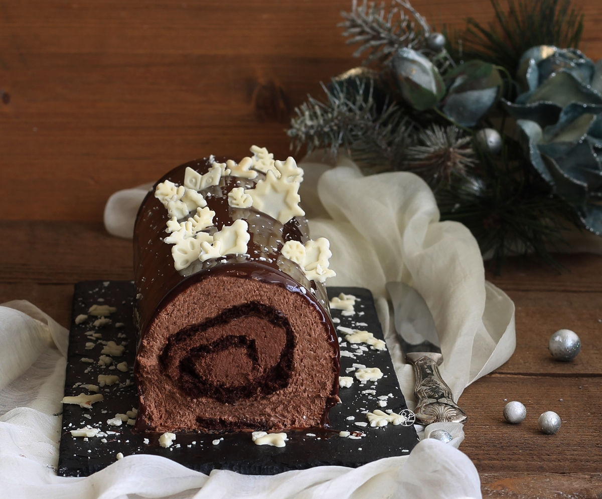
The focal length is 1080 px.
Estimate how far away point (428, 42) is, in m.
0.66
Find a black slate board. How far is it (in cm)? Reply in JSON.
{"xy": [232, 442], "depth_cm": 47.9}
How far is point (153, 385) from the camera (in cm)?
48.7
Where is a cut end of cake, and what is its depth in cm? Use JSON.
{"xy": [237, 359], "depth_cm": 48.5}
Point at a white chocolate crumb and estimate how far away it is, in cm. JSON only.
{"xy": [83, 400], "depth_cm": 50.0}
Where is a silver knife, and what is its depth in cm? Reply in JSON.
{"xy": [422, 355], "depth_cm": 54.8}
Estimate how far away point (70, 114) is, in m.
0.73
